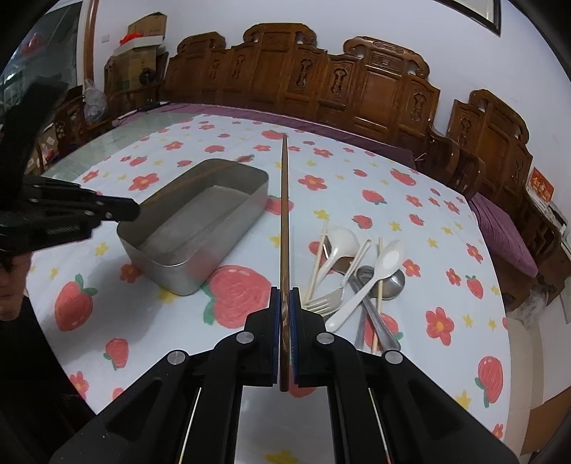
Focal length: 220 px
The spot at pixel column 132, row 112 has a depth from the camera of 1166mm.
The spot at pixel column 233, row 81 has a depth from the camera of 1216mm.
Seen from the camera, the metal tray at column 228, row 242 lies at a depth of 258mm.
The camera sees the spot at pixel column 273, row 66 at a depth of 1086mm.
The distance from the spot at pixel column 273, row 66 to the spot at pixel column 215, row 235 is 1407mm.
